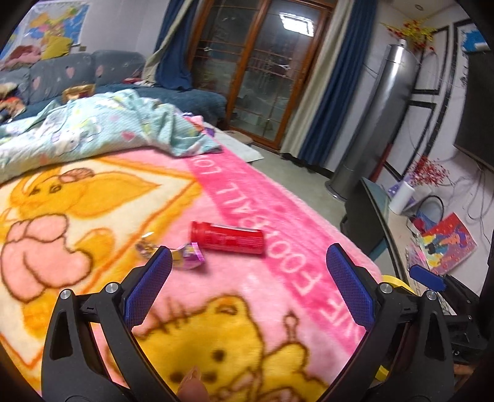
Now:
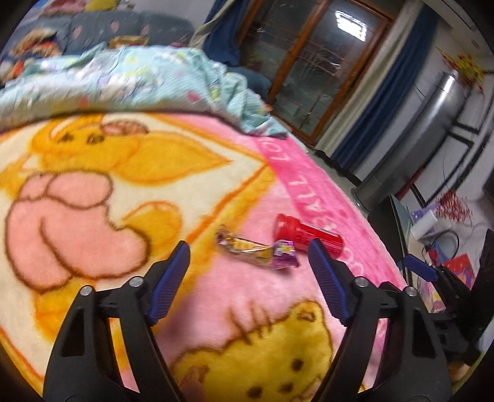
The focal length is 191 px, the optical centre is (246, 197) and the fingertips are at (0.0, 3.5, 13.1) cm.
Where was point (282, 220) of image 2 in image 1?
[194, 226]
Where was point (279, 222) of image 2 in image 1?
[192, 228]
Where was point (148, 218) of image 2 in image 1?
[92, 241]
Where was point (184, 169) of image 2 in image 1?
[119, 200]
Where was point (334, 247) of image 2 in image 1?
[253, 242]
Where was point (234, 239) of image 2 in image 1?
[153, 248]
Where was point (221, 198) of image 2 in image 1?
[146, 217]
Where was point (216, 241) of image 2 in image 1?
[138, 251]
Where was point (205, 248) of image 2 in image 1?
[131, 258]
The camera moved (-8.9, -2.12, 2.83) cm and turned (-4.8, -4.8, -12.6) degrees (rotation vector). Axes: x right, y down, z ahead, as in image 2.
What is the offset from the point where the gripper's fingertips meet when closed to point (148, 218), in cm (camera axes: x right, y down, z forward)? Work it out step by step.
Match in image 1: (92, 241)
Lens distortion: too large to triangulate
Estimated depth ≈ 16.2 cm
Right of the camera ≈ -9.2 cm
Down from the camera ≈ 2.0 cm
From the fingertips = (right, down, depth) - fingertips = (-9.2, 2.0, 16.2) - (0.0, 3.5, 13.1) = (-9.2, -1.5, 3.1) cm
Between the fingers? no
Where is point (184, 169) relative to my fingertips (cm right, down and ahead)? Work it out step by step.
Match in image 1: (119, 200)
Lens distortion: too large to triangulate
Estimated depth ≈ 22.7 cm
Right of the camera ≈ -7.8 cm
Down from the camera ≈ -3.4 cm
From the fingertips = (right, down, depth) - fingertips = (-7.8, -3.4, 22.7) - (0.0, 3.5, 13.1) = (-7.8, -6.9, 9.6) cm
Between the fingers? no
